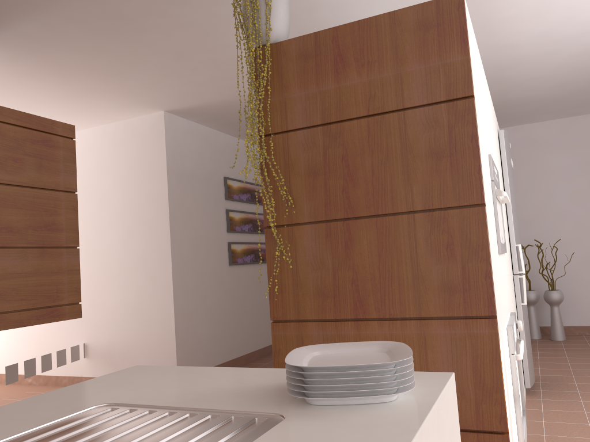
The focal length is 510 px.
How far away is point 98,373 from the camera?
482 cm

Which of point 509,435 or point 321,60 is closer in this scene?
point 509,435

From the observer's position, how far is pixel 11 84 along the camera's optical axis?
376 centimetres

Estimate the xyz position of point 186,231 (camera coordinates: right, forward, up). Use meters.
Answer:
(-1.01, 4.76, -0.10)

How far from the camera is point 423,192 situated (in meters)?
1.92

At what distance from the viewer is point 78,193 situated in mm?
5030

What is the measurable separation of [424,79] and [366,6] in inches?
49.5

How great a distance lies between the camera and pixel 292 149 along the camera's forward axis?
85.1 inches

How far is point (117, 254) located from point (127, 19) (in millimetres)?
2469

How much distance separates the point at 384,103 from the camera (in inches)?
79.0

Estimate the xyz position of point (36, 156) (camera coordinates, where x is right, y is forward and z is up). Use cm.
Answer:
(-149, 293, 37)

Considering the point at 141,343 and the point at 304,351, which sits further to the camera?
the point at 141,343

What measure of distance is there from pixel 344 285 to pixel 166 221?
287 centimetres

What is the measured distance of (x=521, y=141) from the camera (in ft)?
20.1

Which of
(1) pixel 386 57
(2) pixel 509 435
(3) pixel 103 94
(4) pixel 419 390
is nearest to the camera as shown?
(4) pixel 419 390

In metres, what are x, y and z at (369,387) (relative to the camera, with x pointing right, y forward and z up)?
(0.12, 0.85, -0.27)

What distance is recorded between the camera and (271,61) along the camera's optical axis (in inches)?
87.6

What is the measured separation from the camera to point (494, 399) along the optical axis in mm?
1790

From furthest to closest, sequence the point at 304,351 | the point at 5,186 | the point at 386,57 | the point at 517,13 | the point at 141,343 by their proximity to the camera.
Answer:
the point at 141,343
the point at 517,13
the point at 5,186
the point at 386,57
the point at 304,351

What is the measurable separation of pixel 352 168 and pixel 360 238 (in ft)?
0.92

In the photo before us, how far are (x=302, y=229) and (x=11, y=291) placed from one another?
168cm

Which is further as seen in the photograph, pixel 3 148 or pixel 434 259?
pixel 3 148

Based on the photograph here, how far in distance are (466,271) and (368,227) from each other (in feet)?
1.32
